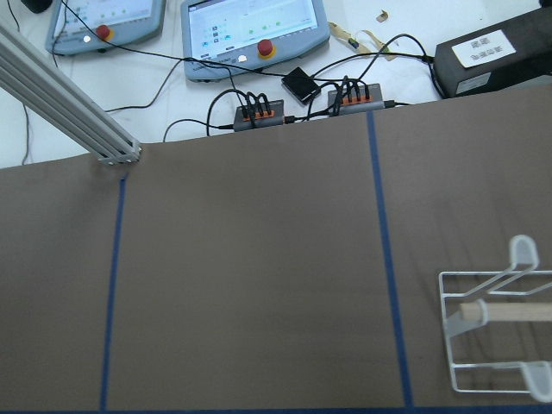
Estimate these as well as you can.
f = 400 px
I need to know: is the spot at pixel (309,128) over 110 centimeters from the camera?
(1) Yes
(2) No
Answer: (2)
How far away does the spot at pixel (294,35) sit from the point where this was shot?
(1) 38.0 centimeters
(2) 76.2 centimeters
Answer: (2)
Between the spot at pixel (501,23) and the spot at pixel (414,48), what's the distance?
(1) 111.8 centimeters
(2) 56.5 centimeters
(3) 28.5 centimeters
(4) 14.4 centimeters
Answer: (4)
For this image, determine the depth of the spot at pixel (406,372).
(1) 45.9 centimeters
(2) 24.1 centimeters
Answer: (1)
